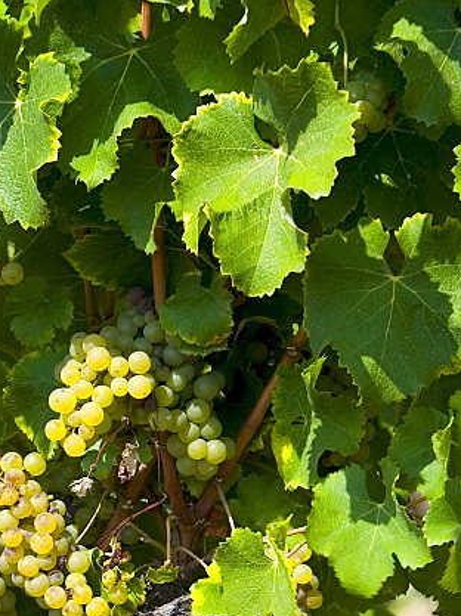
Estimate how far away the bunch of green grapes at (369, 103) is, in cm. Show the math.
Endpoints: (363, 74), (373, 133)
Physical size ≈ 9.5 cm
Size in pixels = √((373 - 363)² + (133 - 74)²) = 60 px
Focal length ≈ 1460 px
Depth = focal length × physical size / size in pixels = 1460 × 9.5 / 60 = 231.2 cm
